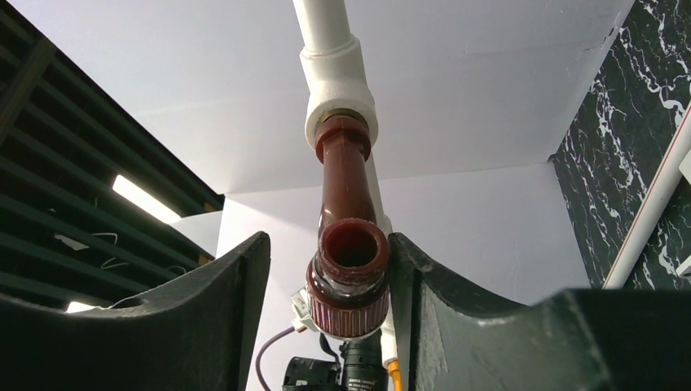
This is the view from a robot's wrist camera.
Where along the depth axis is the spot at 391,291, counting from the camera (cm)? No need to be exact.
14 cm.
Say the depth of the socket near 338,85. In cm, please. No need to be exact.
18 cm.
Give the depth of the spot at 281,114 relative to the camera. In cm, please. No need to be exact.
77 cm.
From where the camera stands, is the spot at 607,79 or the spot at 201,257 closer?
The spot at 607,79.
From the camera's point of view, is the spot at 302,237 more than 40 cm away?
Yep.
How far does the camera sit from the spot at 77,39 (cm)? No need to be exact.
61 cm.
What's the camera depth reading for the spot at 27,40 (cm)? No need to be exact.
177 cm.
